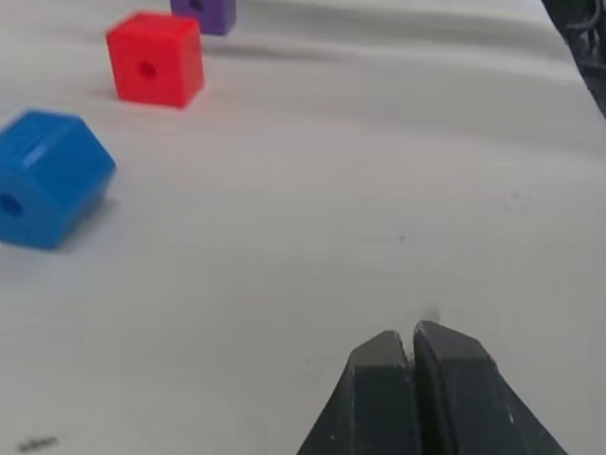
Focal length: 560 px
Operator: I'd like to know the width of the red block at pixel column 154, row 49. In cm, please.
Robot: 3.6 cm
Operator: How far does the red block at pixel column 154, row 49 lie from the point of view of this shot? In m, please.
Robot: 0.219 m
